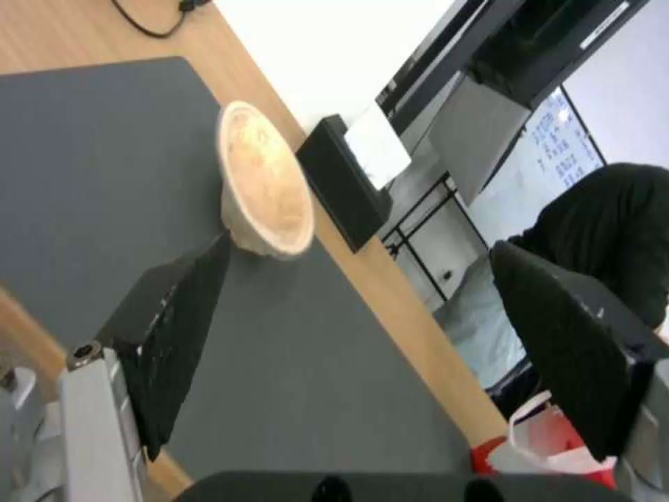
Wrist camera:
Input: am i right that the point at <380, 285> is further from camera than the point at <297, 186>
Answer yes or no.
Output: yes
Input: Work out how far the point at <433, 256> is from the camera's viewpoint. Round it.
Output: I'd say 3.25 m.
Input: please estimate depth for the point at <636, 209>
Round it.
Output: Estimated at 1.12 m.
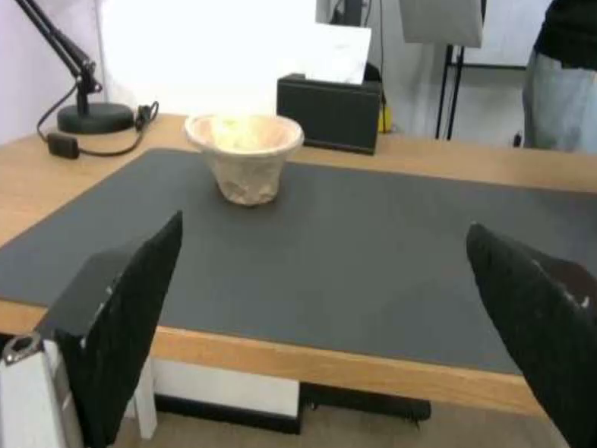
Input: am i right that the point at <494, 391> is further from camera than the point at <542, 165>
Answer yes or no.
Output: no
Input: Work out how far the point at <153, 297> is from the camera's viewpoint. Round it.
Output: I'd say 0.11 m.
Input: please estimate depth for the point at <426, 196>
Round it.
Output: Estimated at 0.55 m.
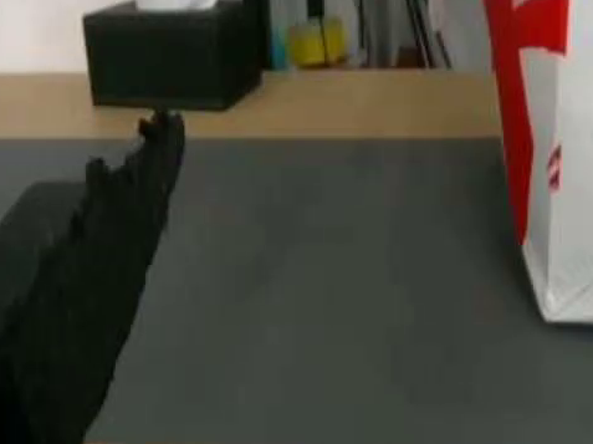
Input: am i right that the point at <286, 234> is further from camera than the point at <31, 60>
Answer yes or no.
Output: no
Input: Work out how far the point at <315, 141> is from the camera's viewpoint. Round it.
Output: I'd say 0.69 m.
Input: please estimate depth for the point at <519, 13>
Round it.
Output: Estimated at 0.36 m.
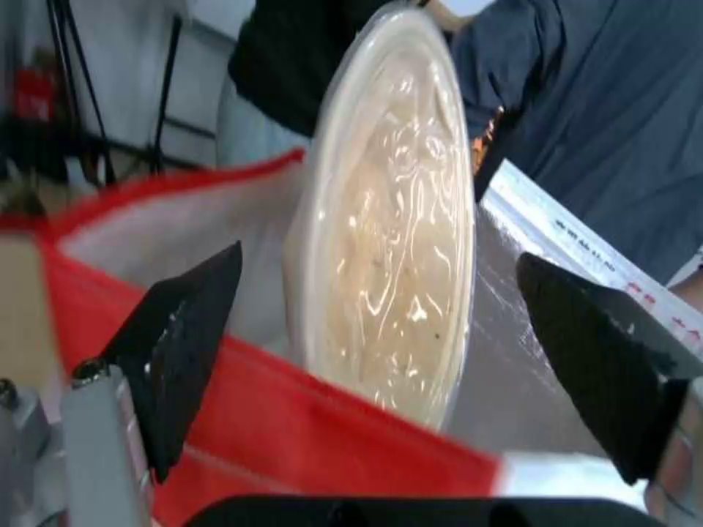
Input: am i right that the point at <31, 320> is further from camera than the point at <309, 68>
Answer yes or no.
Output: no
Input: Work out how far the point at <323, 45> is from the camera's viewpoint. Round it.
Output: I'd say 0.92 m.
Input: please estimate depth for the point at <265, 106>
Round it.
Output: Estimated at 0.95 m.
